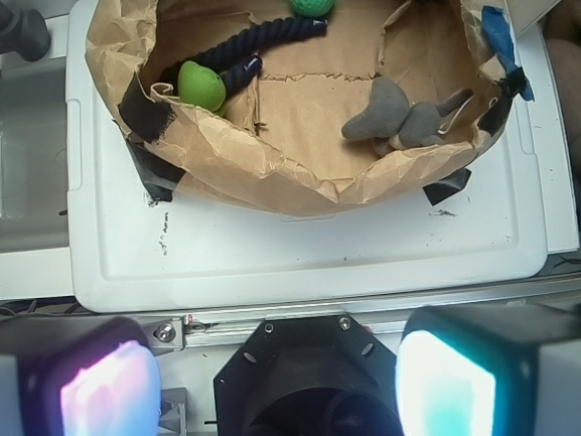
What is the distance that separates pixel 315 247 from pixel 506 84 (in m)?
0.178

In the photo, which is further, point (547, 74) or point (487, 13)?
point (547, 74)

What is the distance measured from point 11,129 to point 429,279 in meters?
0.515

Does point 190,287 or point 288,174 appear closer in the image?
point 288,174

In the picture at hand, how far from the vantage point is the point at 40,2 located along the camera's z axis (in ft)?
0.986

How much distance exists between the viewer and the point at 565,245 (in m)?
0.307

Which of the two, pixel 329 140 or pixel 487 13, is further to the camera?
pixel 329 140

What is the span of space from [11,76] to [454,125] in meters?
0.442

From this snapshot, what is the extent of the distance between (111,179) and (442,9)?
324mm

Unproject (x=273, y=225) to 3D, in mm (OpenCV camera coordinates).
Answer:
(-15, 6, 291)

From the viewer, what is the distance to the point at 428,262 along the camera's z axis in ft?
0.963

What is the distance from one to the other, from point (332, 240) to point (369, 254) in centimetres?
3.4

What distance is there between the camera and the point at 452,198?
0.988 ft

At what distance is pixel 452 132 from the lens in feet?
0.770

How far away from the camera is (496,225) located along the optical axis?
0.991 ft

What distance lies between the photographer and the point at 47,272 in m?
0.309

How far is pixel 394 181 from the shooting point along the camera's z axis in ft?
0.546

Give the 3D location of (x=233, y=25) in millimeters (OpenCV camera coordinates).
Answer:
(-51, -174, 292)

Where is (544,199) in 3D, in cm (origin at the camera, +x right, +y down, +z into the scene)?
(23.6, -1.7, 30.8)

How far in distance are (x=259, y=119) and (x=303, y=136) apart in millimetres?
41

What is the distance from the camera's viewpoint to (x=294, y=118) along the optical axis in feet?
0.936
